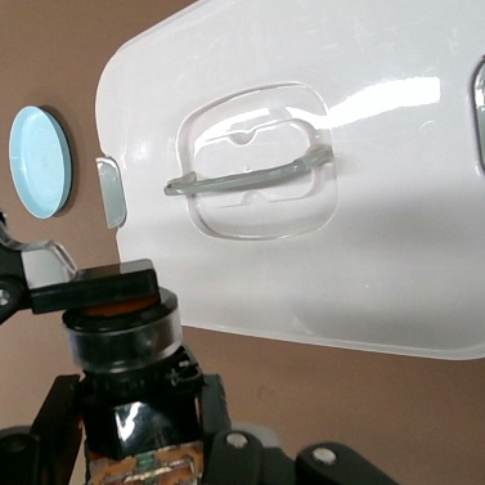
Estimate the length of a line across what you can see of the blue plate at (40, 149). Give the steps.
Real span ≈ 18.2 cm
Opposite edges: (40, 108), (40, 218)
Span in pixels = 218 − 108 = 110 px
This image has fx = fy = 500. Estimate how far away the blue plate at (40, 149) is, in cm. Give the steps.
Distance = focal length × real span / span in pixels = 500 × 18.2 / 110 = 82.7 cm
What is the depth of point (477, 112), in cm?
22.7
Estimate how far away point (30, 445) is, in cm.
11.6
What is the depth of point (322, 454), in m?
0.107
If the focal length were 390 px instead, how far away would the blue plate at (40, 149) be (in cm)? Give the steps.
Distance = focal length × real span / span in pixels = 390 × 18.2 / 110 = 64.5 cm
